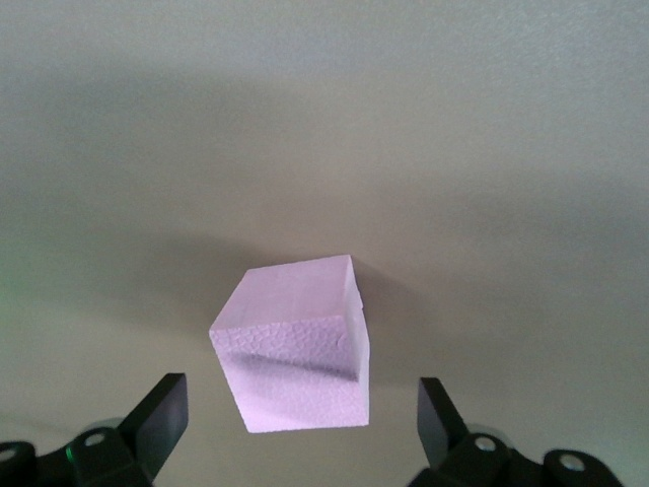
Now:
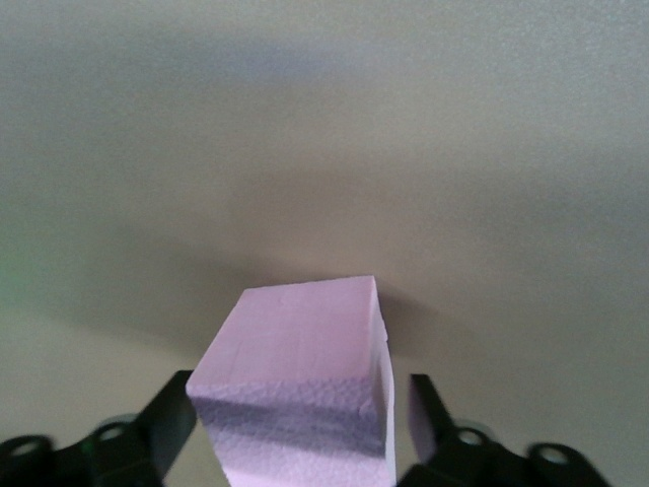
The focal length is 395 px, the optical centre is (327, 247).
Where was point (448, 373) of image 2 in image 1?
[414, 338]
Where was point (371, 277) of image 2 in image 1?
[348, 255]
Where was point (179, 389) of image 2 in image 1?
on the gripper
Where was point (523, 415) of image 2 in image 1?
[477, 372]
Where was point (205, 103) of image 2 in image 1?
[219, 124]
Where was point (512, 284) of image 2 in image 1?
[458, 259]
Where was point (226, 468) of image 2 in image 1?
[237, 401]
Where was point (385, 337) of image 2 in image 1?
[361, 305]
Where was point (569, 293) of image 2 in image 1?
[502, 265]
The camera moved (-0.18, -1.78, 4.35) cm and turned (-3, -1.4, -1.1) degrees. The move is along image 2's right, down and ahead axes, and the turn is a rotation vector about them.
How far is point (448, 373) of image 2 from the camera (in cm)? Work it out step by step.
In image 1: (414, 338)
Lens distortion: small
Without the rotation = (414, 338) rotated by (3, 1.4, 1.1) degrees = (422, 319)
Disparity in y = 319 - 373 = -54 px
Pixels from centre = 319 - 247 = 72 px
Depth = (focal length × move down - pixels from centre × move ahead) / disparity = (395 × (-1.78) - 72 × 4.35) / (-54) = (-703.1 - 313.2) / (-54) = -1016.3 / (-54) = 18.8 cm
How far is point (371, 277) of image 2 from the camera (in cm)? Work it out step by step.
In image 1: (348, 255)
Lens distortion: small
Without the rotation = (348, 255) rotated by (3, 1.4, 1.1) degrees = (358, 235)
Disparity in y = 235 - 277 = -42 px
Pixels from centre = 235 - 247 = -12 px
Depth = (focal length × move down - pixels from centre × move ahead) / disparity = (395 × (-1.78) - (-12) × 4.35) / (-42) = (-703.1 - (-52.2)) / (-42) = -650.9 / (-42) = 15.5 cm
